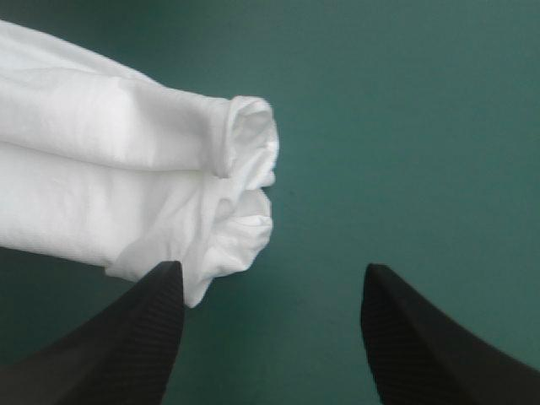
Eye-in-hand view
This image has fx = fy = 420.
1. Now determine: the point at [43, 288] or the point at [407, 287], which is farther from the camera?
point at [43, 288]
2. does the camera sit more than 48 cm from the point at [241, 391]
No
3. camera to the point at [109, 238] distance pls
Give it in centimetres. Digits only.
27.5
